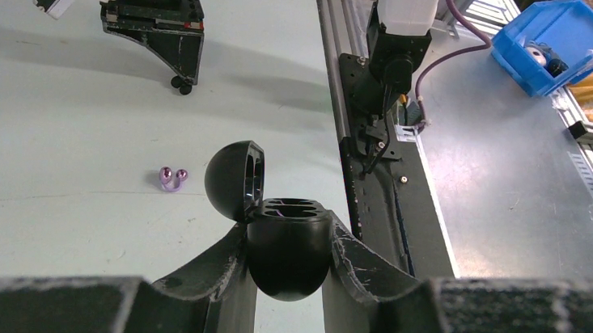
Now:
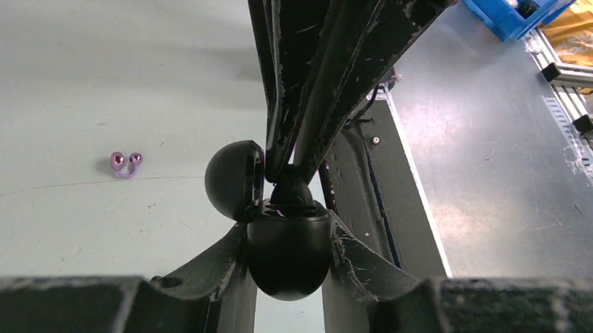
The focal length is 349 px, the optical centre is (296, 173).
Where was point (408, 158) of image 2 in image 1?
[433, 199]
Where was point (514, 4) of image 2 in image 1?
[542, 62]
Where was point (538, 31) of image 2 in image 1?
[565, 90]
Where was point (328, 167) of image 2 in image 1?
[357, 201]
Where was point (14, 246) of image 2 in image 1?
[68, 244]
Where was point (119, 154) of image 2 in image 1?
[168, 169]
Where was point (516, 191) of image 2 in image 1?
[539, 242]
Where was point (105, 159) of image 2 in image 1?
[155, 172]
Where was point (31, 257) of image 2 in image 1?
[81, 255]
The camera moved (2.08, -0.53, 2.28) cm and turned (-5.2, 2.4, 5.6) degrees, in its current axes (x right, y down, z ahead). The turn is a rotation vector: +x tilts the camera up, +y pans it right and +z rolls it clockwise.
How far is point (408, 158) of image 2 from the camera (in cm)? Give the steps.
In image 1: (433, 199)
Lens distortion: small
Corrected for the turn = (433, 199) rotated by (5.2, -2.4, -5.6) degrees = (417, 155)
Parallax in x = 417 - 408 = 9 px, too small to triangulate
Depth by eye ≈ 46.0 cm
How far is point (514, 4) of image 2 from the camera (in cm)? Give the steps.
In image 1: (542, 62)
Lens distortion: small
Corrected for the turn = (542, 62) rotated by (5.2, -2.4, -5.6) degrees = (516, 6)
Parallax in x = 516 - 514 = 2 px, too small to triangulate
Depth by eye ≈ 70.6 cm
